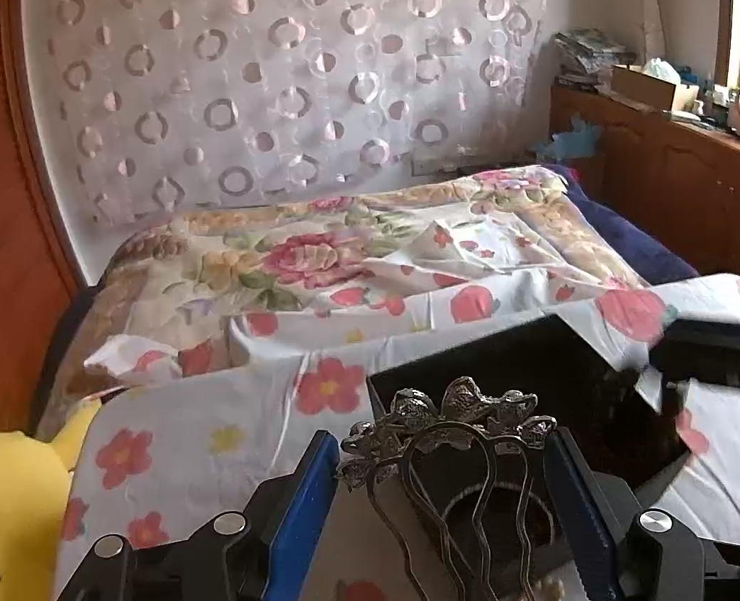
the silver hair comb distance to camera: 12 cm.
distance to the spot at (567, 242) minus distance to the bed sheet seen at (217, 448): 69 cm.
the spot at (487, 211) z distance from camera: 116 cm.
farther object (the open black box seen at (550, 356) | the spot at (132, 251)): The spot at (132, 251).
